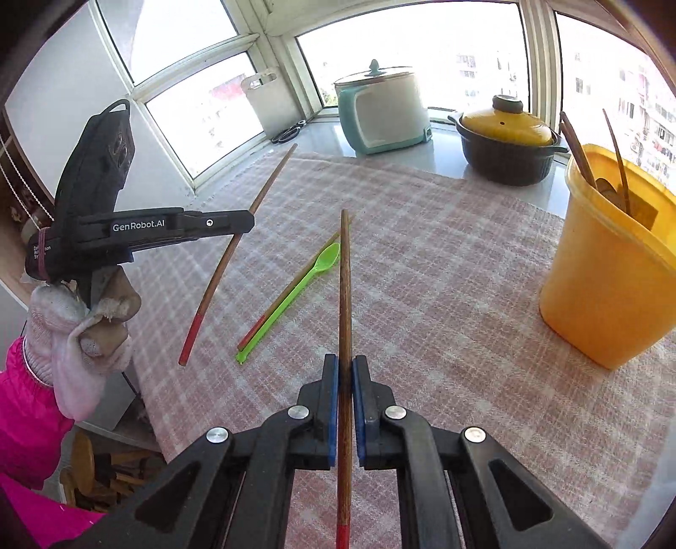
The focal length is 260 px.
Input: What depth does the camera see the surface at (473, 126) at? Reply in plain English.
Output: The image puts the surface at (473, 126) at a depth of 271 millimetres.
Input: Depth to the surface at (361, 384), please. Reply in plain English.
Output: The camera is separated from the surface at (361, 384) by 96 millimetres.
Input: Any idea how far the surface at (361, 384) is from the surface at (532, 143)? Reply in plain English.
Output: The segment joining the surface at (361, 384) and the surface at (532, 143) has a length of 357 millimetres.
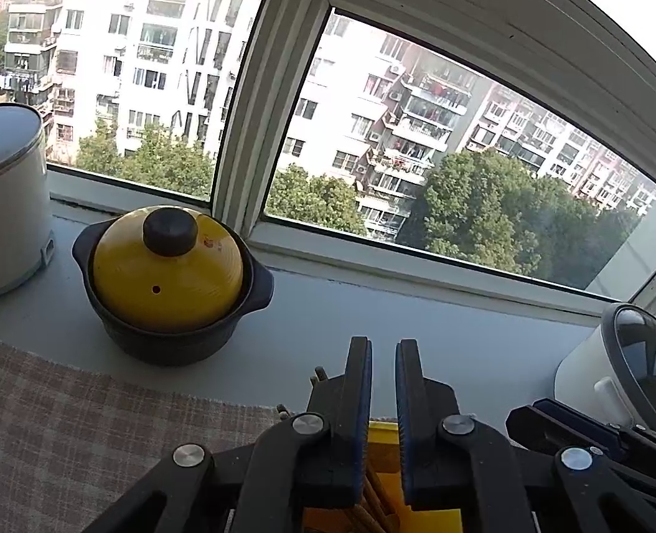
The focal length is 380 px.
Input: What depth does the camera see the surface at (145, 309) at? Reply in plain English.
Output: The image puts the surface at (145, 309) at a depth of 282 millimetres.
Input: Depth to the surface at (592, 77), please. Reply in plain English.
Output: The camera is separated from the surface at (592, 77) by 312 millimetres.
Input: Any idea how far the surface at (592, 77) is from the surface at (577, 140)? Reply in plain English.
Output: The segment joining the surface at (592, 77) and the surface at (577, 140) has a length of 143 millimetres.
